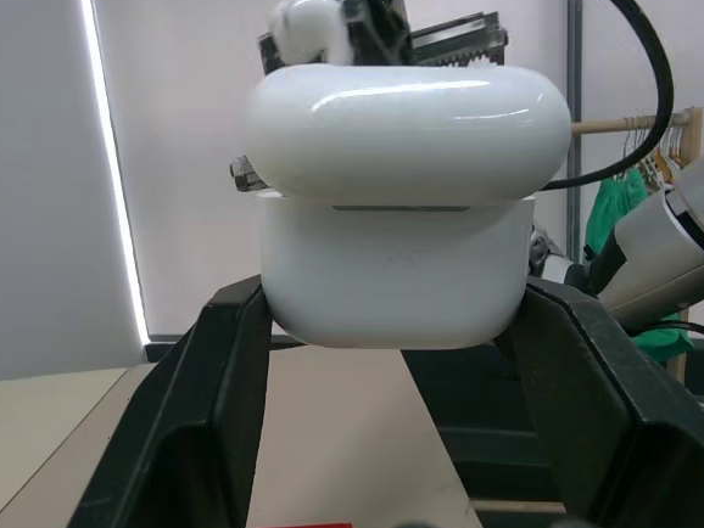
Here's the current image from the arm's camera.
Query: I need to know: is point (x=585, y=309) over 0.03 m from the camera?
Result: yes
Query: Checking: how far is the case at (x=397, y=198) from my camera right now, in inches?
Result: It's about 3.0 in away.
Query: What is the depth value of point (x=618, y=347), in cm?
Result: Depth: 6.7 cm.
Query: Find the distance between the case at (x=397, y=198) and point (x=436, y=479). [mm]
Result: Estimated: 364 mm.
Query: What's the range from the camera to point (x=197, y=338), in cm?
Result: Maybe 7.2 cm.
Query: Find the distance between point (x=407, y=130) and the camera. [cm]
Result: Depth: 6.7 cm.
